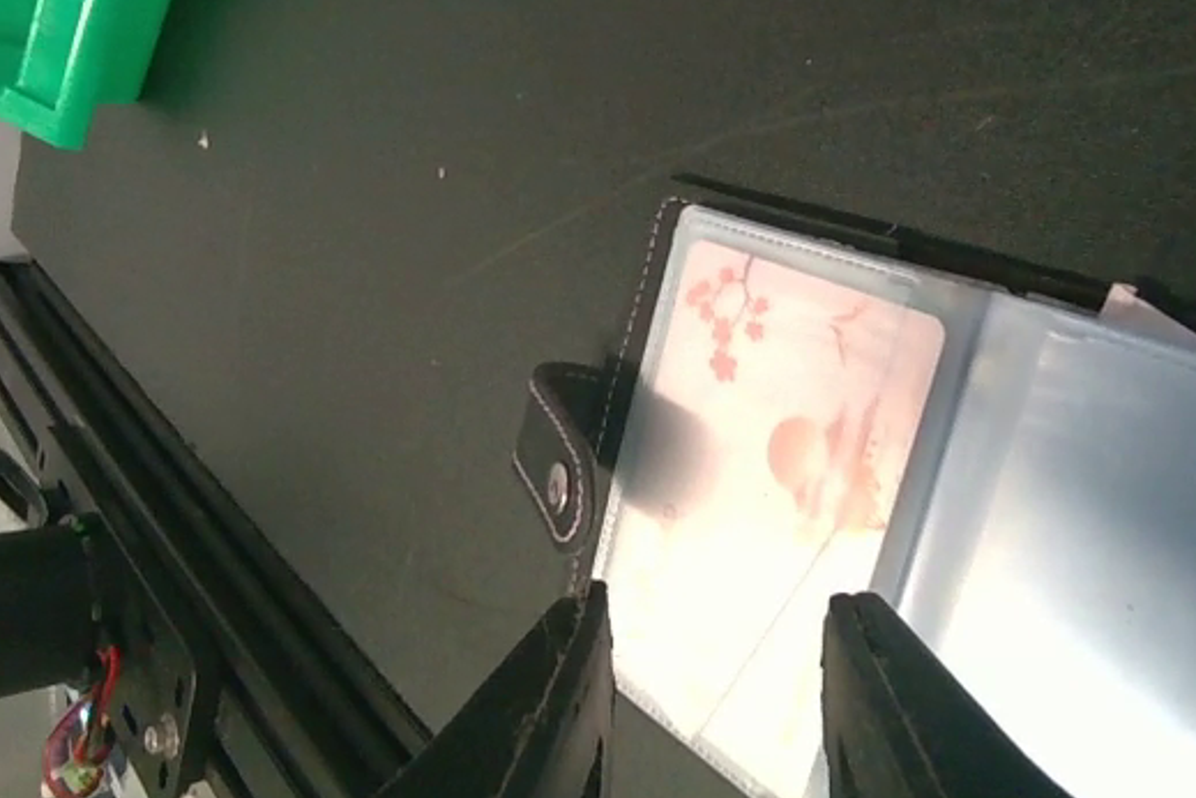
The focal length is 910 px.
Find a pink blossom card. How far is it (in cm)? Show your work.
Position in the image: (789, 358)
Endpoints: (692, 745), (820, 245)
Size in pixels = √((820 - 692)² + (745 - 245)²) = 516 px
True size ≈ 9.4 cm
Depth = focal length × true size / size in pixels = 910 × 9.4 / 516 = 16.6 cm
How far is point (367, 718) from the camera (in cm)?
25.8
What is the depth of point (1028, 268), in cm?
13.7
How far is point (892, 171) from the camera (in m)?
0.15
